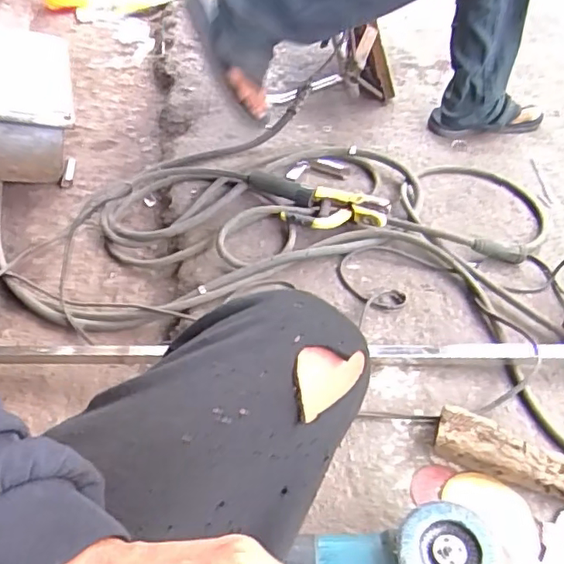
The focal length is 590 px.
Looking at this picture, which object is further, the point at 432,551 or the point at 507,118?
the point at 507,118

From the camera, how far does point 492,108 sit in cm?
130.0

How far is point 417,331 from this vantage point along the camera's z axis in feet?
2.828

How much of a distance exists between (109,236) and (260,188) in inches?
11.08

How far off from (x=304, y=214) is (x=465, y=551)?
0.602m

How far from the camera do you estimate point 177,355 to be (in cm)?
40.2

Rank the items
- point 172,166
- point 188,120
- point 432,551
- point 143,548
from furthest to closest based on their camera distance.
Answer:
point 188,120
point 172,166
point 432,551
point 143,548

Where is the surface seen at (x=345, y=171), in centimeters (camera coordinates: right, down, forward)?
(12.3, -21.5, 114.4)

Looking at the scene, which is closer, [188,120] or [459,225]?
[459,225]

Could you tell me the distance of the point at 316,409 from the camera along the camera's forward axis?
39.8cm

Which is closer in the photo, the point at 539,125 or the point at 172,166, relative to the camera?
the point at 172,166

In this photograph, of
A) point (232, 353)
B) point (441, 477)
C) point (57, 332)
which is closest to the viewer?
point (232, 353)

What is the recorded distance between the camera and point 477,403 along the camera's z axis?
0.776 metres

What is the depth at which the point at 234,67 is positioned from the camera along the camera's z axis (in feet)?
3.304

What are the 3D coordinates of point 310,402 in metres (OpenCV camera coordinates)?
(0.019, 0.081, 0.397)

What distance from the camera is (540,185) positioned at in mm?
1196

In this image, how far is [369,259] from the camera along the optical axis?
0.967 metres

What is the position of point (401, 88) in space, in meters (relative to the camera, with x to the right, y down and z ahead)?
(0.304, -0.491, 1.492)

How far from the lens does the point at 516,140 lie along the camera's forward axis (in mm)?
1323

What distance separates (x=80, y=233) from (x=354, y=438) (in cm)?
62.4

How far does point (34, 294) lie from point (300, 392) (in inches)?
26.61

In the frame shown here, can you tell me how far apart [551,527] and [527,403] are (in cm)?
17.0

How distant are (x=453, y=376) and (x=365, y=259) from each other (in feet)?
0.818
